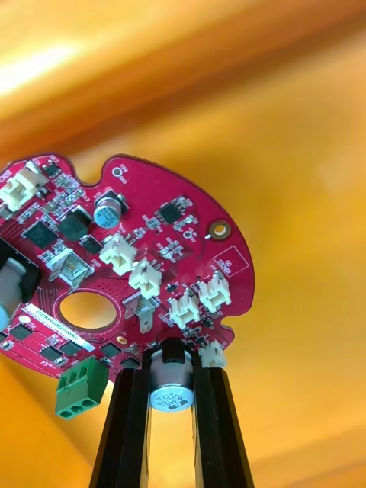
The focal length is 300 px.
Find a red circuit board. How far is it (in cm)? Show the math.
Pixel: (186, 252)
Opposite edges: (39, 267), (252, 267)
Span in the image = 252 - 39 = 213 px
Real span ≈ 6.8 cm
Depth = focal length * real span / span in the image = 300 * 6.8 / 213 = 9.6 cm
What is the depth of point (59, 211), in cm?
8.6
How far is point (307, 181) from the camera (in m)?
0.126
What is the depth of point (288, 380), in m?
0.171
